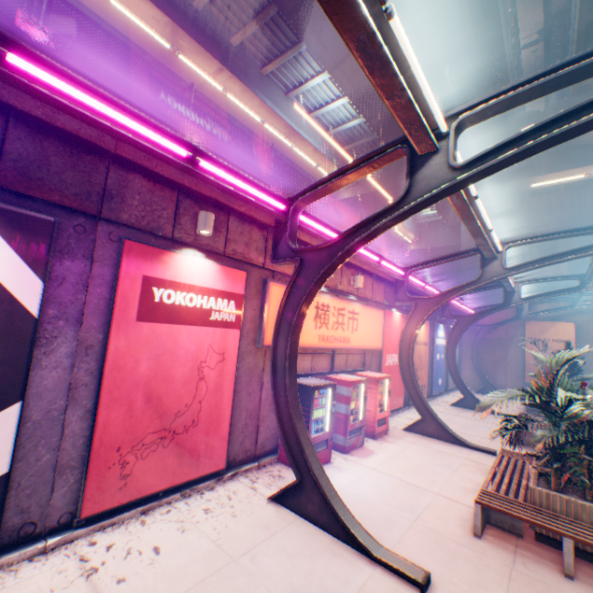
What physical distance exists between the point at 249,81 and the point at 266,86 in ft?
3.66

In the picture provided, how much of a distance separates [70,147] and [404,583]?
25.8ft

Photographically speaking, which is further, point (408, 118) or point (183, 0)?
point (183, 0)

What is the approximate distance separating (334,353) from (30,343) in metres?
7.65

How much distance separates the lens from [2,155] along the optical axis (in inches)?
154

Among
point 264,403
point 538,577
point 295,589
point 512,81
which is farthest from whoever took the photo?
point 512,81

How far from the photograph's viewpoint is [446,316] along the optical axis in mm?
17423

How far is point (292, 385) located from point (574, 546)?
17.8 feet

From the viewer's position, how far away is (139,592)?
3640 millimetres

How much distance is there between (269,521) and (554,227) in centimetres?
2693

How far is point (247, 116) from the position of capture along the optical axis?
595 inches

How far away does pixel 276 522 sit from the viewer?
5194 millimetres

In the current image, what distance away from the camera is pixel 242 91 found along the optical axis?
1352 cm

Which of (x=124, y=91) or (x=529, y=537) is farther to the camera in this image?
(x=529, y=537)

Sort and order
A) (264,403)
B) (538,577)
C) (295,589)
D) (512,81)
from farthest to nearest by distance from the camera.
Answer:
(512,81)
(264,403)
(538,577)
(295,589)

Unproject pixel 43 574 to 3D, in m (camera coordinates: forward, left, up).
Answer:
(3.76, 3.19, -3.50)

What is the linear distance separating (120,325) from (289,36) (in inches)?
548

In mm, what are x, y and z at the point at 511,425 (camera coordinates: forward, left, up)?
(5933, -4256, -2553)

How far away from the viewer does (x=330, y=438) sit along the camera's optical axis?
7887 millimetres

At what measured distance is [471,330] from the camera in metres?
24.2

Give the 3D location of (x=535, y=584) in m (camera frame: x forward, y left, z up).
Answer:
(4.34, -3.46, -4.16)

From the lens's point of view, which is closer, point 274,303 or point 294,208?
point 294,208

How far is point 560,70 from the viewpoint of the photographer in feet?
12.8
